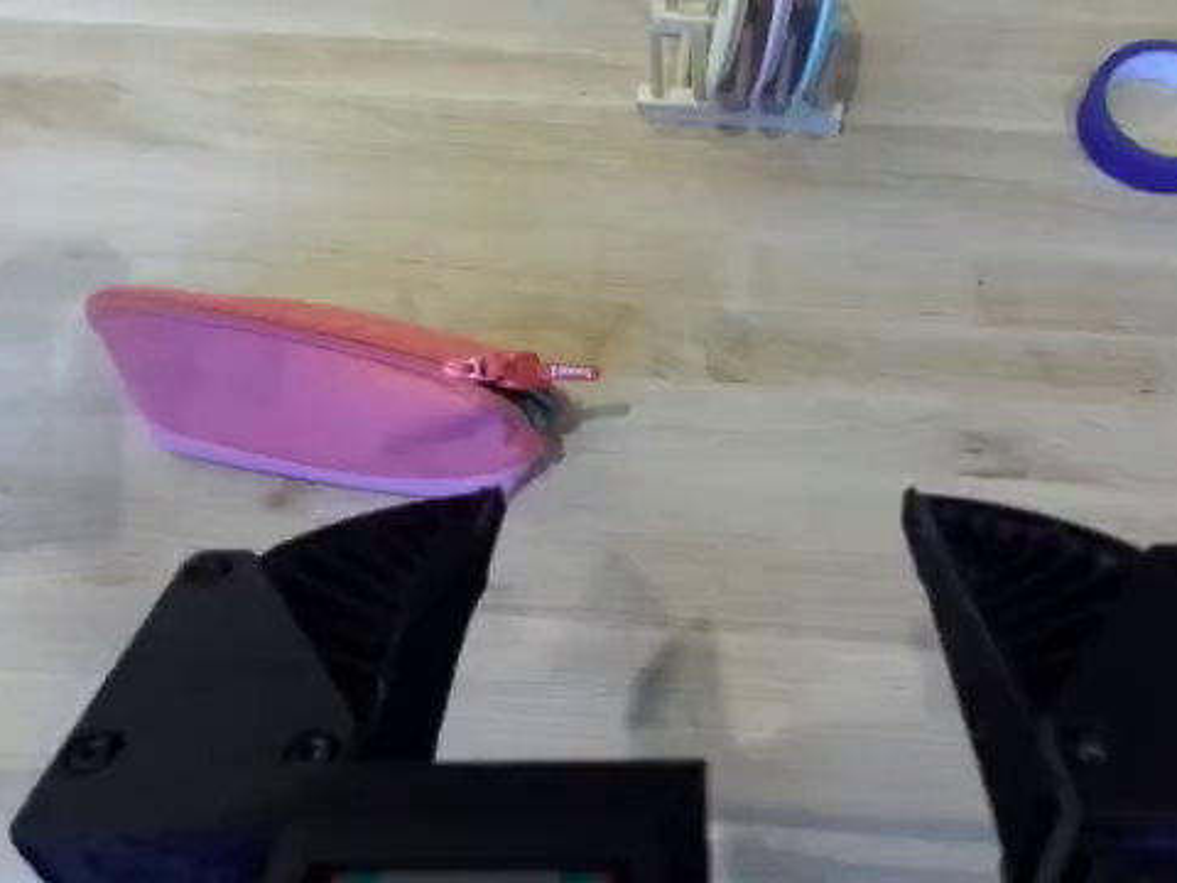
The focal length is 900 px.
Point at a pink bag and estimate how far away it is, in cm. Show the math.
Pixel: (288, 388)
Opposite edges: (110, 351), (552, 440)
Size in pixels = √((552 - 110)² + (440 - 351)²) = 451 px
Real size ≈ 22.0 cm
Distance from the camera = focal length · real size / size in pixels = 900 · 22.0 / 451 = 43.9 cm
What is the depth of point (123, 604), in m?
0.463
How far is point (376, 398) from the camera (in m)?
0.426
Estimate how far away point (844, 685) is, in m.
0.446
